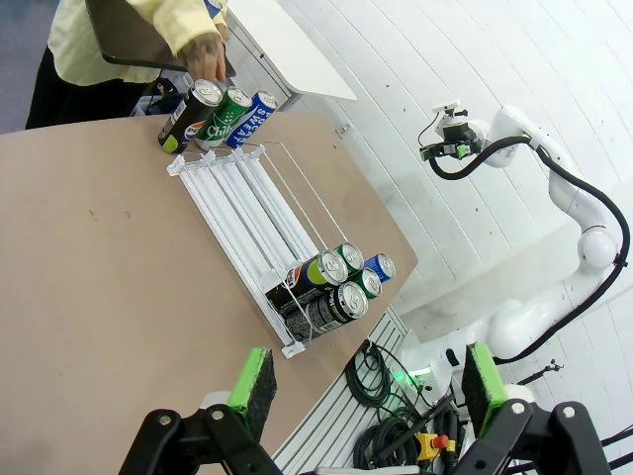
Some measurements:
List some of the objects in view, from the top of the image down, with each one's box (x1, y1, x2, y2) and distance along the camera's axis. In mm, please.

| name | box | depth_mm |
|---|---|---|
| black soda can | [158, 79, 223, 153] | 512 |
| green soda can | [196, 86, 252, 150] | 572 |
| blue soda can | [226, 91, 278, 147] | 653 |
| white wire can rack | [167, 142, 347, 358] | 646 |
| green soda can | [334, 241, 364, 274] | 569 |
| black soda can | [266, 249, 348, 315] | 500 |
| blue soda can | [365, 253, 396, 283] | 634 |
| green soda can | [349, 267, 382, 300] | 573 |
| black soda can | [285, 282, 368, 341] | 499 |
| red emergency stop button | [431, 435, 450, 449] | 826 |

